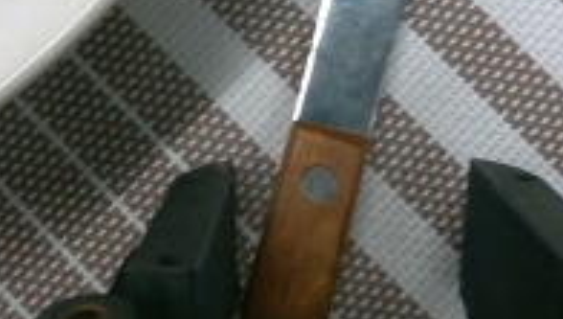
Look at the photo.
**Question:** Say the depth of pixel (458, 208). Give it in centimeters.
**Answer:** 11.1 centimeters

**Question:** Give the depth of pixel (360, 173) relative to the camera. Give it in centimeters.
**Answer:** 10.9 centimeters

**Question:** Estimate how far from the lens pixel (12, 274) is. Give it in centimeters.
**Answer:** 11.5 centimeters

**Question:** Say the depth of pixel (360, 153). Give it in centimeters.
**Answer:** 10.9 centimeters

**Question:** I'd like the distance from the camera to pixel (380, 142). Give it in centimeters.
**Answer:** 11.2 centimeters

**Question:** Checking: how far is pixel (185, 41) from my camera right now, in centimeters?
**Answer:** 11.5 centimeters

**Question:** Let me know the depth of pixel (182, 61). Give it in centimeters.
**Answer:** 11.5 centimeters

